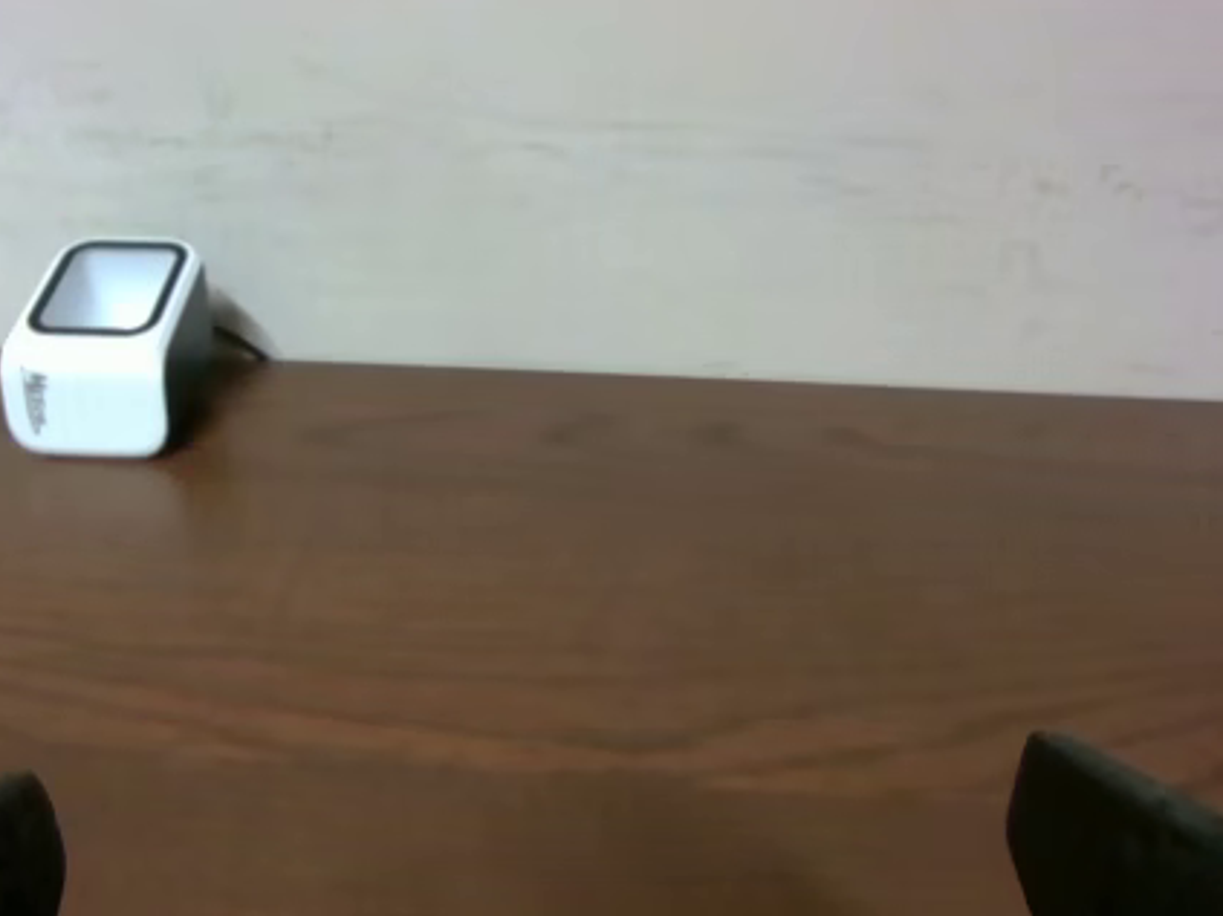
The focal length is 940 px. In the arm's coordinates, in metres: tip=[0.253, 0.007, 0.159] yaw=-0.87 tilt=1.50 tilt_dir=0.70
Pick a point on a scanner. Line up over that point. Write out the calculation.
Scanner: pixel (105, 351)
Going straight down, the gripper lands: below the image
Error right in the image ≈ -0.204 m
Error up in the image ≈ 0.384 m
Image right, in the arm's axes = (cos(yaw), sin(yaw)) = (cos(-0.87), sin(-0.87)) = (0.645, -0.764)
Image up, in the arm's axes = (-sin(yaw), cos(yaw)) = (0.764, 0.645)
Move = error right × image right + error up × image up = -0.204 × (0.645, -0.764) + 0.384 × (0.764, 0.645) = (0.162, 0.404) m
New position = tip + move = (0.253, 0.007) + (0.162, 0.404) = (0.415, 0.411) m
Distance to move = √(0.162² + 0.404²) = 0.435 m
Lined up already (within 0.02 m)? 0.435 ≥ 0.02, so no
